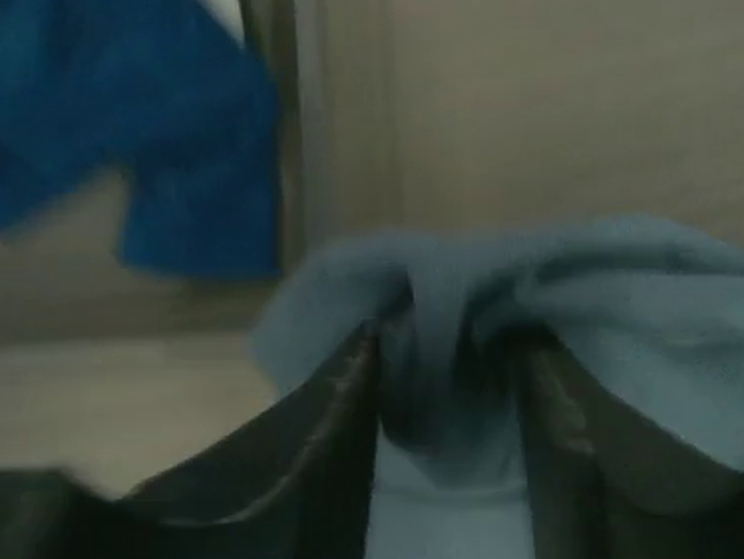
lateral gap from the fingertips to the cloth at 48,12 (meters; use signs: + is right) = -0.24
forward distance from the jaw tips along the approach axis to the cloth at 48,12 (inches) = 12
